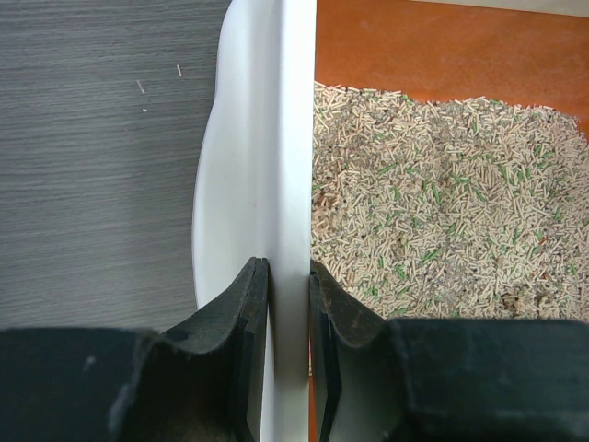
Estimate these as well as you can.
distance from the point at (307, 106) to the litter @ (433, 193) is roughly 8.0 inches
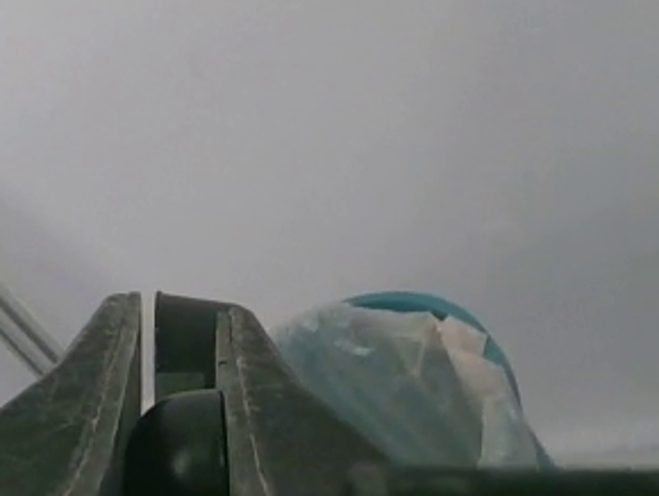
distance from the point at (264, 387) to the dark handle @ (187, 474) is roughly 0.5 inches
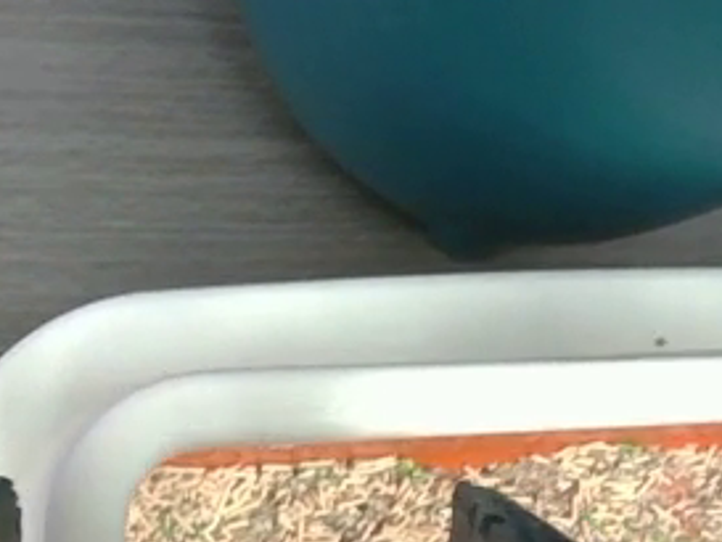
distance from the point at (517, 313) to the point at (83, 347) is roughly 3.8 inches
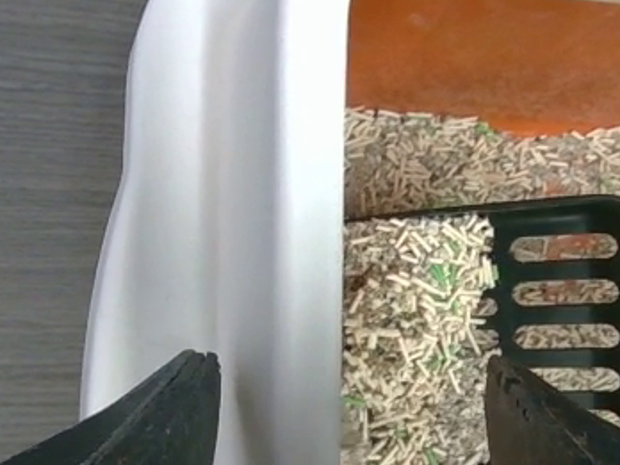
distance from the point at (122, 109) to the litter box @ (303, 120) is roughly 6.8 inches
